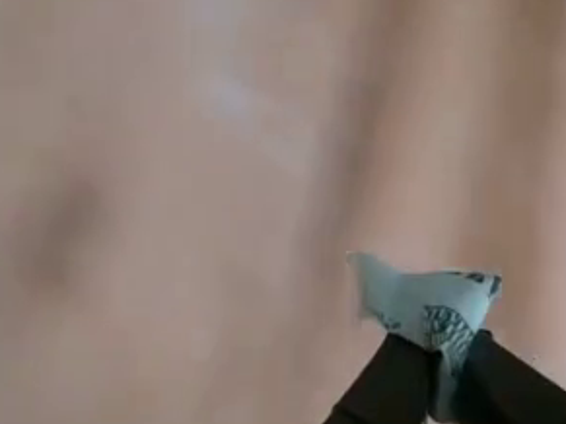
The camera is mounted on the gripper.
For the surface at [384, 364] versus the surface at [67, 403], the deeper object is the surface at [67, 403].
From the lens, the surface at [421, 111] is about 8.6 inches away.
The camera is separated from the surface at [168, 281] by 7.0 inches.
